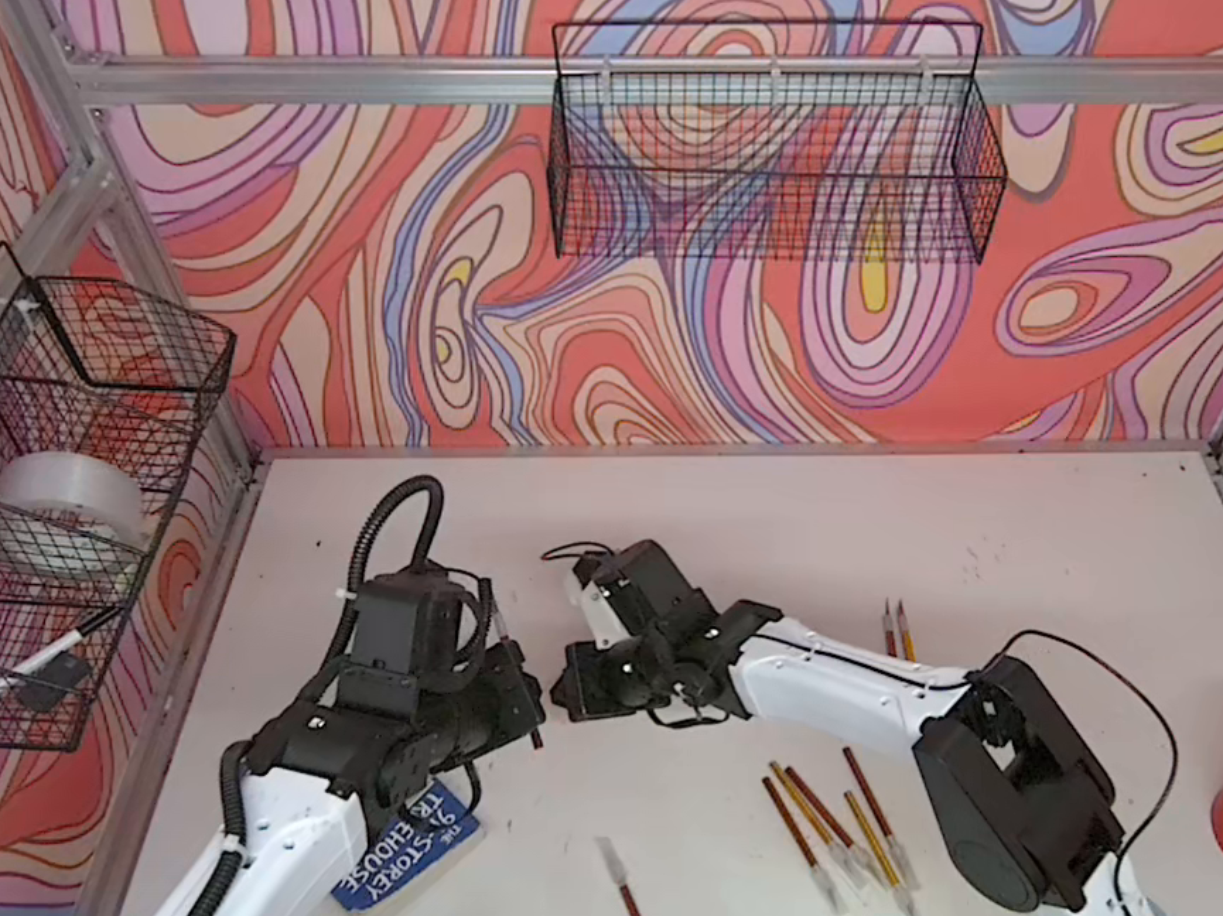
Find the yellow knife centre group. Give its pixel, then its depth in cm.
(774, 768), 96.2 cm
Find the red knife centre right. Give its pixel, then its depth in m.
(908, 874), 0.900 m
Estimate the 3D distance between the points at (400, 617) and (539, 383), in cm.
62.8
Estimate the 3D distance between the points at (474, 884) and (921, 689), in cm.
47.9
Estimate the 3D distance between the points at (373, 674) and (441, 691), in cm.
7.1
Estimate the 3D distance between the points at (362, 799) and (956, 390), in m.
0.885
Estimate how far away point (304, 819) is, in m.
0.523
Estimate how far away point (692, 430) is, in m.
1.253
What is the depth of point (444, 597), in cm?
63.8
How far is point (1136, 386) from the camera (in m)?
1.215
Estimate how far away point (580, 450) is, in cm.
126.7
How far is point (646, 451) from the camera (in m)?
1.254
